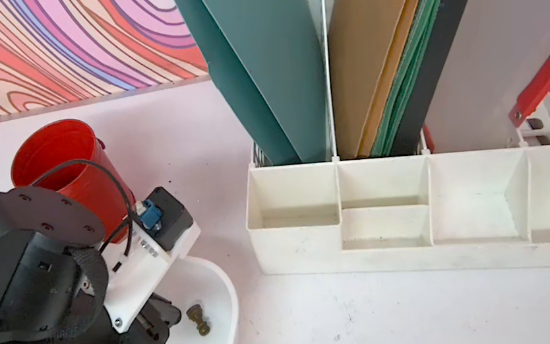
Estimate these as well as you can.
Depth of point [455, 259] from the viewer in metres? Number only. 0.435
nearer the camera? point [430, 40] or point [69, 230] point [69, 230]
Determine the distance from point [455, 259] to point [309, 266]. In metres, please. Number only. 0.136
If I drew a straight line from point [69, 230] to point [163, 268], how long would it be in metres? Number only. 0.099
